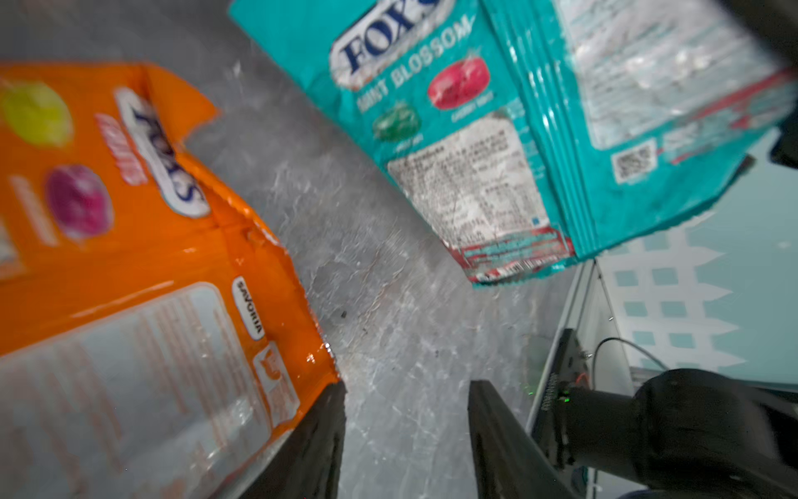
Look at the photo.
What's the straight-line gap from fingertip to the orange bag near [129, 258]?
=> That's about 9.0 centimetres.
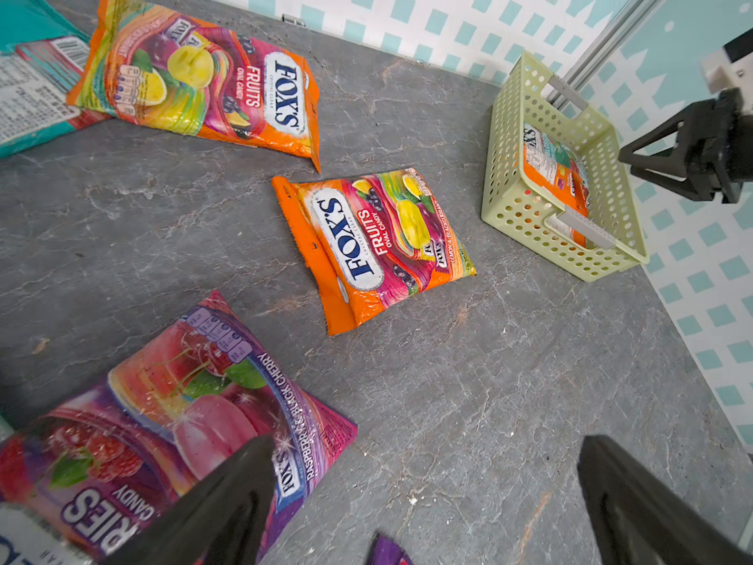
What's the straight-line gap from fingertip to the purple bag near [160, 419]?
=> That's about 14.9 centimetres.
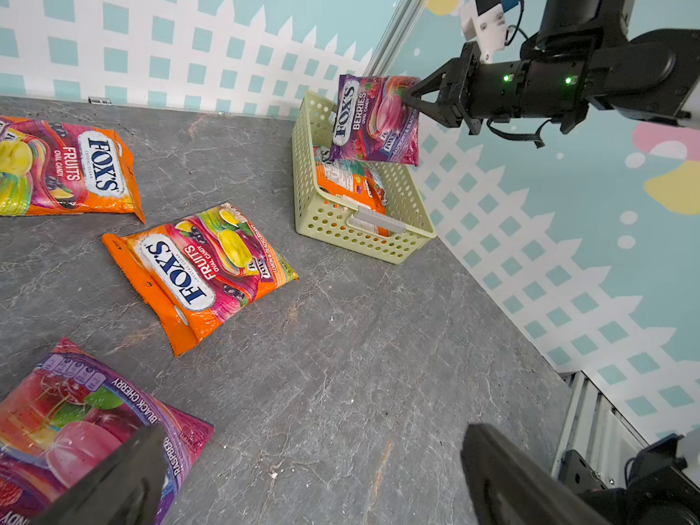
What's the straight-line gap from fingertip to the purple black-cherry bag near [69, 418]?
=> That's about 19.0 centimetres.
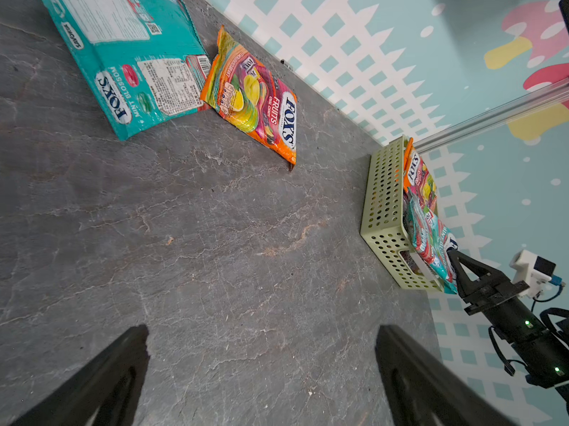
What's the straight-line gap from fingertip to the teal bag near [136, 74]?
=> That's about 23.6 centimetres.
